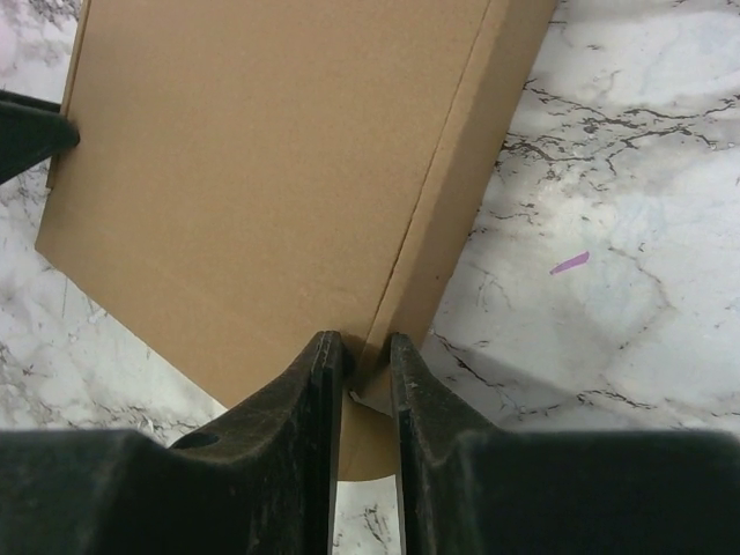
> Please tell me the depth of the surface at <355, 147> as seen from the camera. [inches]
6.0 inches.
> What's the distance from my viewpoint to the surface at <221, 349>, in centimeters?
18.0 centimeters.
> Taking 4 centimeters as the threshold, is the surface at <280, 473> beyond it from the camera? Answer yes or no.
Yes.
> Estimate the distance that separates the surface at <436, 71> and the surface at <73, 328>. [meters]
0.255 meters.
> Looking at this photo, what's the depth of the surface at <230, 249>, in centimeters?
17.8 centimeters.
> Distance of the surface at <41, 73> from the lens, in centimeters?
31.3 centimeters.
